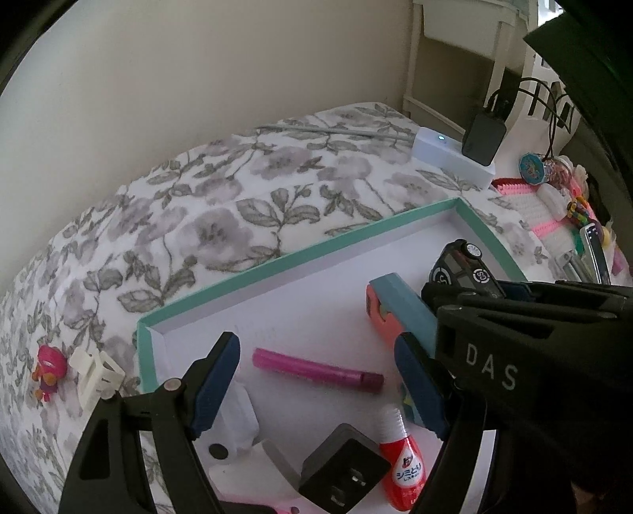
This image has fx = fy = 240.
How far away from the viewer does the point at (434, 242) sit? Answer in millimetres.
Depth: 199 millimetres.
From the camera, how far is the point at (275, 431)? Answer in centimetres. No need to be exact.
Estimated at 13 centimetres.
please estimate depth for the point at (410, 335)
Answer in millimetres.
The camera is 106 millimetres from the point at (410, 335).
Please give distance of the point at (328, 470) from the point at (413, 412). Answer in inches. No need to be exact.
Approximately 3 inches.
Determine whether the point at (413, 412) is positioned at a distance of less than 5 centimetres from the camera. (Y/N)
N
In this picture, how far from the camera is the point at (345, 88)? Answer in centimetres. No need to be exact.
Depth: 36 centimetres.
